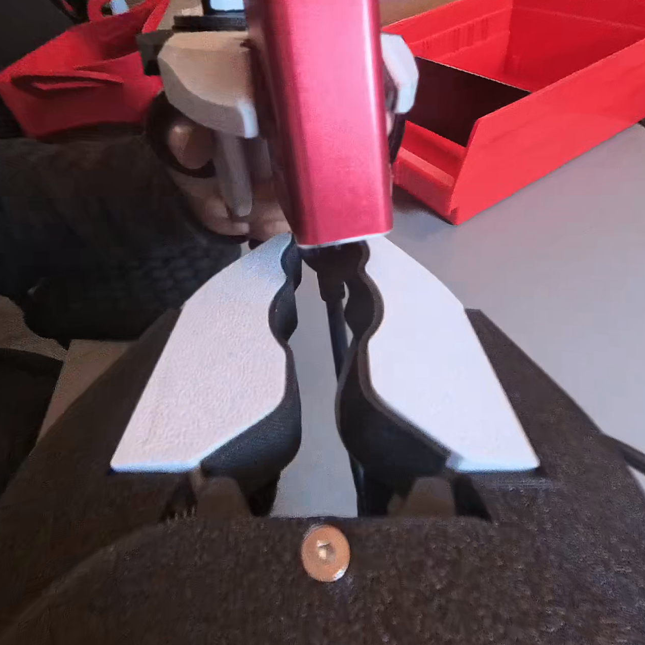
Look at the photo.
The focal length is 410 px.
Query: What is the distance between the camera and pixel (377, 221)?
Result: 3.4 inches
Query: So how far is pixel (8, 171) from pixel (315, 85)?
Result: 12.5 inches
Query: what depth is pixel (623, 528) at
Result: 2.4 inches
Query: Find the distance between pixel (268, 494) and the camera.
Result: 9.4 inches
Query: Range to pixel (315, 85)?
Result: 2.9 inches
Query: Depth to pixel (137, 188), please.
Result: 10.7 inches
Query: How far does the camera sit from pixel (8, 171)?
Result: 11.2 inches
